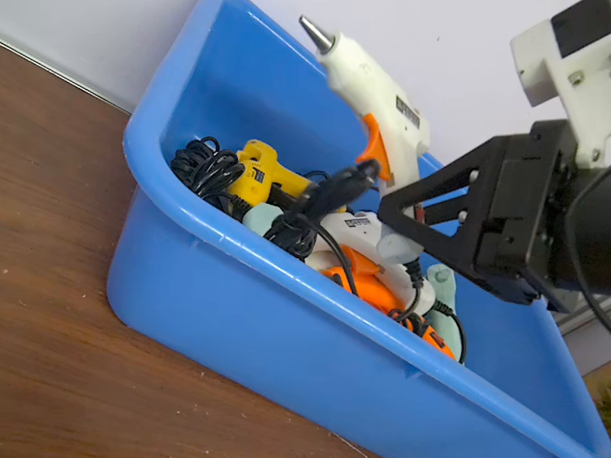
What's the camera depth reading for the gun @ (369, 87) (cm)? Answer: It's roughly 30.6 cm from the lens.
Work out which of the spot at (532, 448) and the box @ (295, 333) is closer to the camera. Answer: That would be the box @ (295, 333).
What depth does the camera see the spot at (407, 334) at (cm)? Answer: It's roughly 26.5 cm from the lens.
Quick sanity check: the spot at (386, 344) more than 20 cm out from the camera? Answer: Yep.
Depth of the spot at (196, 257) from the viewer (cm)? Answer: Maybe 23.4 cm.
